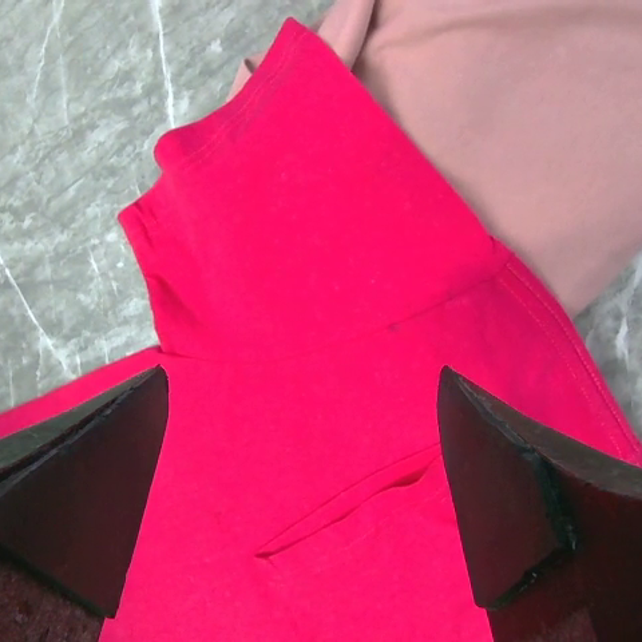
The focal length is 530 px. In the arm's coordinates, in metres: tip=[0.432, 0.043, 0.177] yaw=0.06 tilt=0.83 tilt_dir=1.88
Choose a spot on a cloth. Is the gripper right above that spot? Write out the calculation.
Cloth: at (577, 119)
Where the gripper would land: (382, 332)
Offset right in the image ≈ 0.093 m
Offset up in the image ≈ 0.105 m
Image right, in the arm's axes = (cos(yaw), sin(yaw)) = (cos(0.06), sin(0.06)) = (0.998, 0.060)
Image up, in the arm's axes = (-sin(yaw), cos(yaw)) = (-0.060, 0.998)
Move = offset right × image right + offset up × image up = 0.093 × (0.998, 0.060) + 0.105 × (-0.060, 0.998) = (0.087, 0.110) m
Goal = tip + move = (0.432, 0.043) + (0.087, 0.110) = (0.519, 0.153) m
Distance to move = √(0.087² + 0.110²) = 0.140 m
Lined up (within 0.02 m)? 0.140 ≥ 0.02, so no
